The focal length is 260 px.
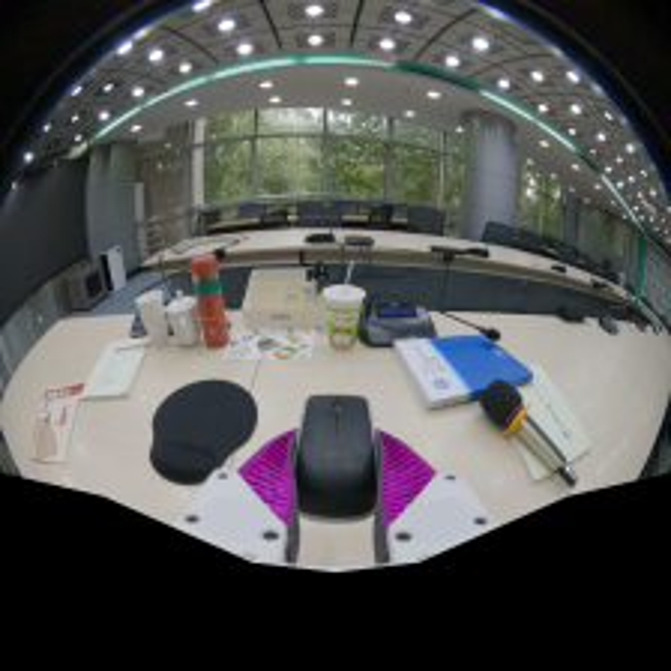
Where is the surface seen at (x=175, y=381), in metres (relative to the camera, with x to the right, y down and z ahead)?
(-0.351, 0.103, 0.489)

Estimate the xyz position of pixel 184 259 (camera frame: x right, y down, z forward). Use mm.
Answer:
(-1105, -551, 1623)

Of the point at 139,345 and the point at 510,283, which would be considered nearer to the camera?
the point at 139,345

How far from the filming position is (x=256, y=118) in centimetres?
356.8

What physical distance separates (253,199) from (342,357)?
5.04m

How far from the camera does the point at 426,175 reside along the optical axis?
15.006 ft

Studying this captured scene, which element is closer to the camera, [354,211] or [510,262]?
[510,262]

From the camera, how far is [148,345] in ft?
1.95

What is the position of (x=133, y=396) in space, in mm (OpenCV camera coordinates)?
(-441, 135, 428)

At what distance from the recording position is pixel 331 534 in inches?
9.97

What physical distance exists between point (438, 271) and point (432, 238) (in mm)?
563

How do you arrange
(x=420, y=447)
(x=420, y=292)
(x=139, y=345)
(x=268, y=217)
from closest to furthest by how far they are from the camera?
(x=420, y=447), (x=139, y=345), (x=420, y=292), (x=268, y=217)

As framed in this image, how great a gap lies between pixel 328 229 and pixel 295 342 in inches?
80.10

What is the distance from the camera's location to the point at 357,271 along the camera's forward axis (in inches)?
71.55

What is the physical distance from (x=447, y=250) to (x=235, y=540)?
191.7cm

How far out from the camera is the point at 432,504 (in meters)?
0.08

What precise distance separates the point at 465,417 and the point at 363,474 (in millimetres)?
396

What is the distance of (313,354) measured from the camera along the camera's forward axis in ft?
1.96

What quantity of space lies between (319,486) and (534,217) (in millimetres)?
6700

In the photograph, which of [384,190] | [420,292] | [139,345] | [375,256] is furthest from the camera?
[384,190]

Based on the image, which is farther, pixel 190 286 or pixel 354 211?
pixel 354 211

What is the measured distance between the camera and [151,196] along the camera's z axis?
3824 millimetres

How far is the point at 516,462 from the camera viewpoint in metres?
0.32
